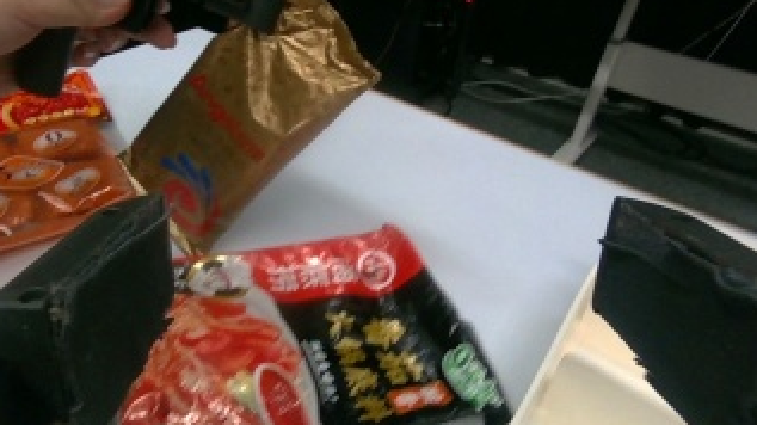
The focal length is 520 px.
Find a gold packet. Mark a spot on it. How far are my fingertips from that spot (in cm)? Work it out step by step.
Where the fingertips would meet: at (371, 227), depth: about 11.2 cm
Gold packet: at (266, 87), depth: about 30.0 cm
Forward = object depth - fingertip depth = 30.0 - 11.2 = 18.8 cm
Right of the fingertips: about -4.6 cm
Down from the fingertips: about -7.0 cm
Distance = sqrt(forward^2 + right^2 + down^2) = sqrt(18.8^2 + (-4.6)^2 + (-7.0)^2) = 20.6 cm
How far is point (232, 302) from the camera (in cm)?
31.1
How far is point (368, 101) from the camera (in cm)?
59.8
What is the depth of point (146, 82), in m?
0.599
